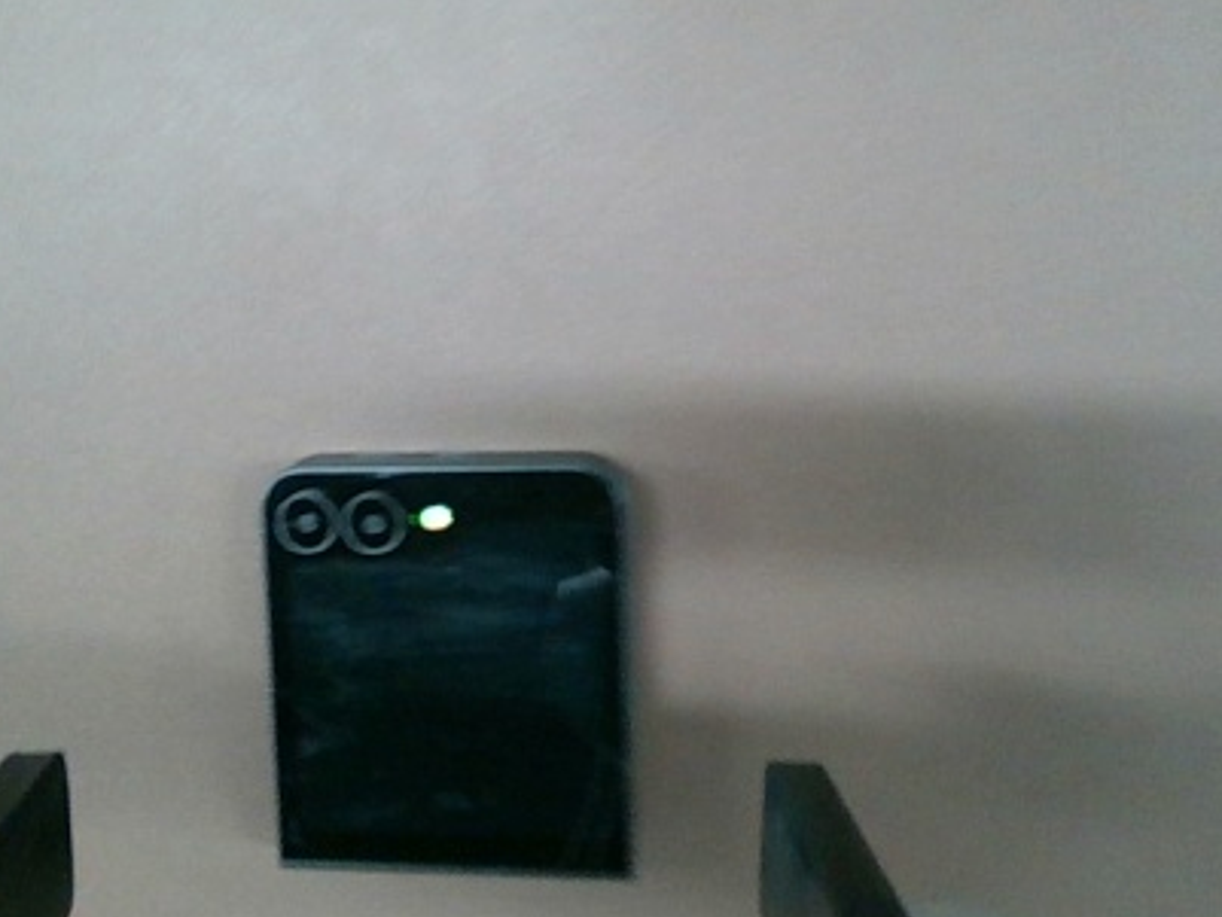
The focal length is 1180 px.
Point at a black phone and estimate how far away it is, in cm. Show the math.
Location: (446, 586)
Edge pixels: (446, 455), (446, 866)
Apparent size = 866 − 455 = 411 px
Physical size ≈ 8.5 cm
Depth = focal length × physical size / apparent size = 1180 × 8.5 / 411 = 24.4 cm
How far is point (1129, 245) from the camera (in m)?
0.22
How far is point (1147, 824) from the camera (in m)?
0.23
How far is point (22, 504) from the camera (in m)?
0.26
